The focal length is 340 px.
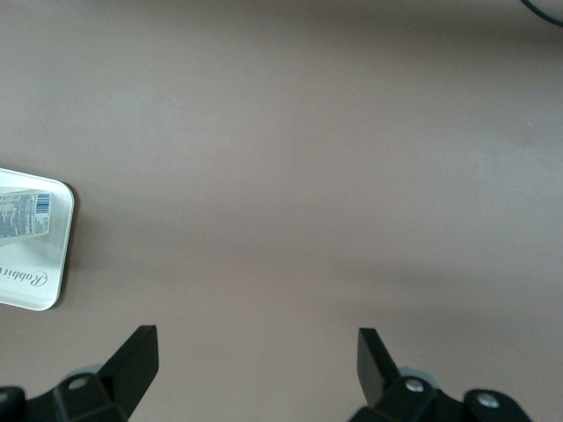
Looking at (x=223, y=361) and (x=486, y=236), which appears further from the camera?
(x=223, y=361)

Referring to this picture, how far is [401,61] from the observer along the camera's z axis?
511 mm

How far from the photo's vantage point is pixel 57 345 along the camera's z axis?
0.57 m

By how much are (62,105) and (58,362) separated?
43.2 cm

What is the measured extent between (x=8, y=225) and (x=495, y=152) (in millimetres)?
723

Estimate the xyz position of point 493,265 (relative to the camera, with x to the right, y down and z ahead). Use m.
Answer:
(0.331, 0.085, 0.532)

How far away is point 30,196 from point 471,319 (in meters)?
0.71

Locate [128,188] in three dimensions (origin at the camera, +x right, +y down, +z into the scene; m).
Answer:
(-0.249, -0.038, 0.545)

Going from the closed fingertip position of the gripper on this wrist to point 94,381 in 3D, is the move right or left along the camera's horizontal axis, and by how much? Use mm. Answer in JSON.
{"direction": "left", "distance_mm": 50}

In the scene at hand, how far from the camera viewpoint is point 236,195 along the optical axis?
1.768 feet

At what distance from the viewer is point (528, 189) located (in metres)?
0.52

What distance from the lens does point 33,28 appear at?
0.53m

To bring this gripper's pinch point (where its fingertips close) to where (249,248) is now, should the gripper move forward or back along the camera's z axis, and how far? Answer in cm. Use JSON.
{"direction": "forward", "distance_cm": 38.2}

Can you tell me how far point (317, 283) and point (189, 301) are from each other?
21.1 cm

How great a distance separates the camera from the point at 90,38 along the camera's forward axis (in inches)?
20.74

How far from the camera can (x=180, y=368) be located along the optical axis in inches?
22.38

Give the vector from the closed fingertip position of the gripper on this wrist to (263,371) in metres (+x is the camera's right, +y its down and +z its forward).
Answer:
(-0.023, 0.205, 0.399)

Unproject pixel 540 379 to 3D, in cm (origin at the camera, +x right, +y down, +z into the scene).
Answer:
(41.4, 27.0, 54.5)

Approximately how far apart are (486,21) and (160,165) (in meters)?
0.54

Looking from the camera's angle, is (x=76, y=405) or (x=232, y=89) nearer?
(x=76, y=405)

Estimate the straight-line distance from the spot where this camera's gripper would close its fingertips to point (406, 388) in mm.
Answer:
78

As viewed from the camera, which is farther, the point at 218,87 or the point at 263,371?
the point at 263,371

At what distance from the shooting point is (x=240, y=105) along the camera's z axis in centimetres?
52.6

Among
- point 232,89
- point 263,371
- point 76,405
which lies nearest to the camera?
point 76,405

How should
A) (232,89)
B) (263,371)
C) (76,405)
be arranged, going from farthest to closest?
(263,371)
(232,89)
(76,405)

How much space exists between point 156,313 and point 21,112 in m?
0.39

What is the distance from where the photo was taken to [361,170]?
528mm
